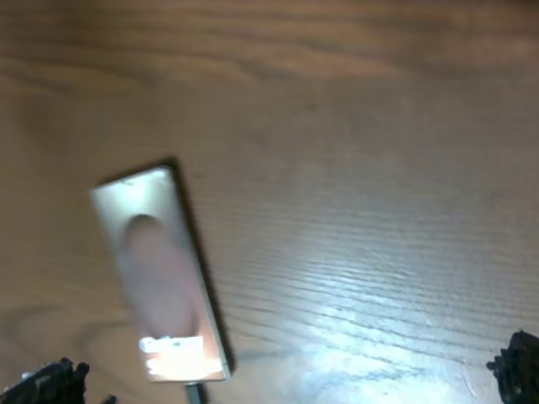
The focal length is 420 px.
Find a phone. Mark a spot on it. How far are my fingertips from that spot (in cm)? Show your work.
Where the fingertips would meet: pixel (275, 384), depth ≈ 9.5 cm
Phone: pixel (138, 202), depth ≈ 30.3 cm
Ahead = object depth − fingertip depth = 30.3 − 9.5 = 20.8 cm
Right of the fingertips ≈ -9.9 cm
Down from the fingertips ≈ -5.5 cm
Straight-line distance = √(ahead² + right² + down²) = √(20.8² + (-9.9)² + (-5.5)²) = 23.7 cm
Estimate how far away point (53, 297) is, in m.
0.370
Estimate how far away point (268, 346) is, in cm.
29.9
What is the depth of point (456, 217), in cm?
23.6
